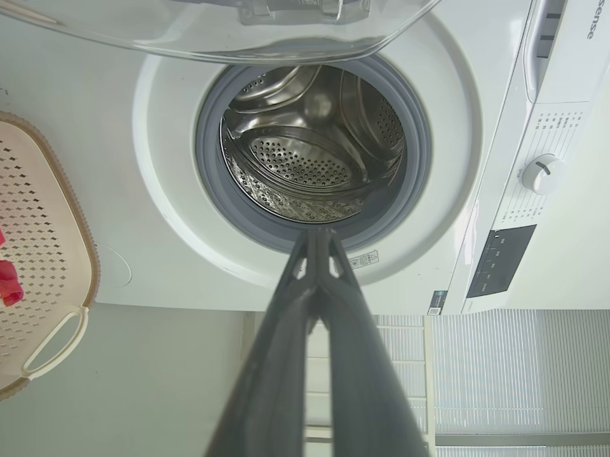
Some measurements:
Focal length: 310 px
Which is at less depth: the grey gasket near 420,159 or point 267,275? The grey gasket near 420,159.
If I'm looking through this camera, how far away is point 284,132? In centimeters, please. It's 82.9cm away.
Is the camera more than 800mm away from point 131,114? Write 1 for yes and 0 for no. 0
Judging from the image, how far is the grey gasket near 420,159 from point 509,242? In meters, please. Looks like 0.226m.
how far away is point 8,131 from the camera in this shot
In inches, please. Estimated at 14.9in.
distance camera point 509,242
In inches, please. 20.1in.
